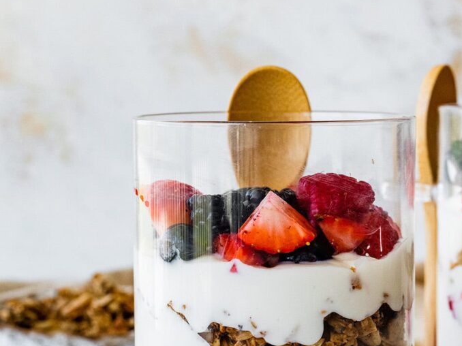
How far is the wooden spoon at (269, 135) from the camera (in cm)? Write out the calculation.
Edge pixels: (270, 65), (271, 189)
Real span across the view ≈ 3.3 cm
Span in pixels = √((271 − 270)² + (189 − 65)²) = 124 px
Focal length ≈ 1530 px
Distance = focal length × real span / span in pixels = 1530 × 3.3 / 124 = 40.7 cm
